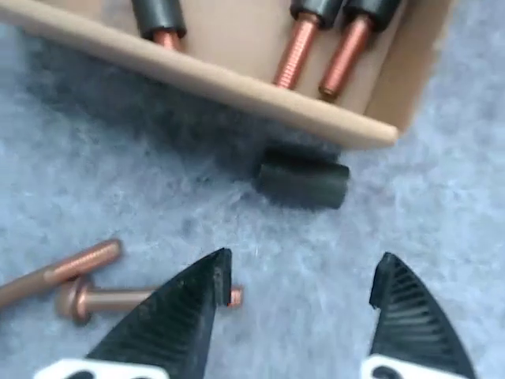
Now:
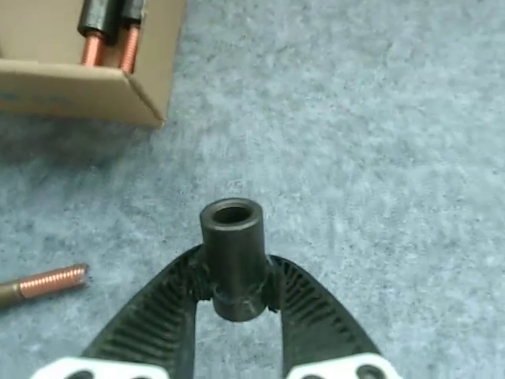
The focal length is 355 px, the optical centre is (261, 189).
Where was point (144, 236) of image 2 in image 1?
[310, 272]
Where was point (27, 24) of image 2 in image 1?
out of view
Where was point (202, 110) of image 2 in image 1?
[408, 140]
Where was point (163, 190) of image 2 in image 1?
[341, 227]
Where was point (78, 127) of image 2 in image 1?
[256, 129]
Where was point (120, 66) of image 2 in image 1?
[331, 69]
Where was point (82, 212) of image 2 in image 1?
[247, 230]
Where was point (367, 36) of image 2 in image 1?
out of view
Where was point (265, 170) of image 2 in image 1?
[465, 230]
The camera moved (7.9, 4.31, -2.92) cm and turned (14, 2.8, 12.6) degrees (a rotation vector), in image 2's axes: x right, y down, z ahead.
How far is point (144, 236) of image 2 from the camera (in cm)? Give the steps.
Match in image 1: (310, 272)
Lens distortion: small
With the camera's turn undone = (310, 272) rotated by (-14, -2.8, -12.6) degrees = (324, 357)
Shift in x = 324 - 144 = 180 px
Pixels from centre = 324 - 261 = 63 px
Depth = (focal length * move right - pixels from centre * move ahead) / shift = (355 * 7.9 - 63 * (-2.92)) / 180 = (2804.5 - (-183.96)) / 180 = 2988.46 / 180 = 16.6 cm
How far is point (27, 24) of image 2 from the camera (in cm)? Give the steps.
Match in image 1: out of view, so can't triangulate
Depth: about 18.2 cm
